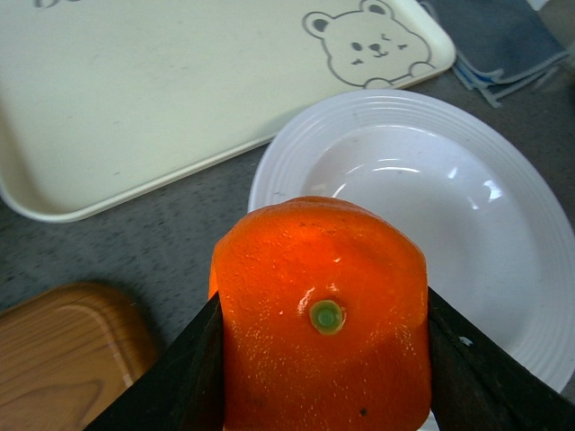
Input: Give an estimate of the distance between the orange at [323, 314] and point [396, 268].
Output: 2.0 cm
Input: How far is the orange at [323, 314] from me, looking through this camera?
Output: 8.2 cm
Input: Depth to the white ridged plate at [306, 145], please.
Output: 22.9 cm
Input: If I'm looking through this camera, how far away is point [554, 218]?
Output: 24.1 cm
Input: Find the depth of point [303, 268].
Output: 8.4 cm
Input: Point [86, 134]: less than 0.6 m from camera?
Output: yes
